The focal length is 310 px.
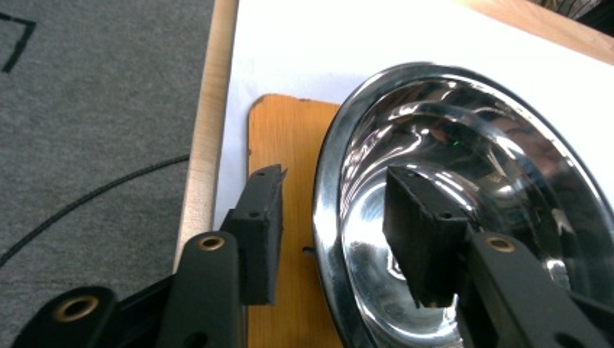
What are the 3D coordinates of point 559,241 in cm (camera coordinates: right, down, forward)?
(10.5, 2.8, 12.8)

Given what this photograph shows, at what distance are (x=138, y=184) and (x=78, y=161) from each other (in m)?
0.137

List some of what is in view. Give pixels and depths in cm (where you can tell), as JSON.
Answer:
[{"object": "wooden board", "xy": [281, 145], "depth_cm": 14.0}, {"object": "steel bowl", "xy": [469, 210]}]

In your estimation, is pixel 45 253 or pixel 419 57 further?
pixel 45 253

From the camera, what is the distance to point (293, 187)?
5.29 inches

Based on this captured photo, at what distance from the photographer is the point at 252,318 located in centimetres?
11.1

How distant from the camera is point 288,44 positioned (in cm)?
16.9

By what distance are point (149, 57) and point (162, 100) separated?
0.461 ft

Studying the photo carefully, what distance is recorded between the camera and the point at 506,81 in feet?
0.759

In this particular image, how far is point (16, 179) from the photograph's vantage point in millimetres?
660

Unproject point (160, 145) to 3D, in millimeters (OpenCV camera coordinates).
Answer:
(-367, -70, 788)

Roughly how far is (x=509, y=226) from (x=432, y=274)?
0.322 ft

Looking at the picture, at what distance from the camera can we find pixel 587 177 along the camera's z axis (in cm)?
12.0

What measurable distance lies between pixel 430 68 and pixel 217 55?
0.113 metres

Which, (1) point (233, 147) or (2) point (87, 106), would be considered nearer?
(1) point (233, 147)

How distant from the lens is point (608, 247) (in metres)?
0.111

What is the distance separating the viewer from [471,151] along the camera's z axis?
0.144 metres

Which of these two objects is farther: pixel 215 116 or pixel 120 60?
pixel 120 60
